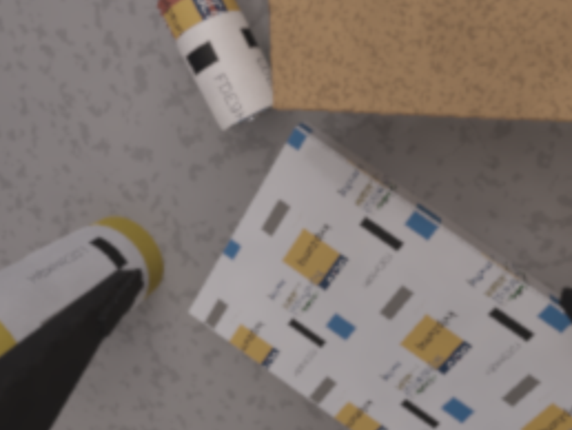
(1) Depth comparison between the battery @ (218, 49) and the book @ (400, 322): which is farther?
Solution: The book
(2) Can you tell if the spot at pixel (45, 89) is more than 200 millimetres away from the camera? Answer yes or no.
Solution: Yes
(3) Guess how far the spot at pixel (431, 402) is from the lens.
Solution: 244 millimetres
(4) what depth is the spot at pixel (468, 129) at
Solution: 202 millimetres
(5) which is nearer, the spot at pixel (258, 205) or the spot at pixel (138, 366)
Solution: The spot at pixel (258, 205)
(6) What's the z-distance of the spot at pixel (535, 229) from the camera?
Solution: 207 millimetres
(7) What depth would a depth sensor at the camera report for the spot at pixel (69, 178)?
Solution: 298 millimetres
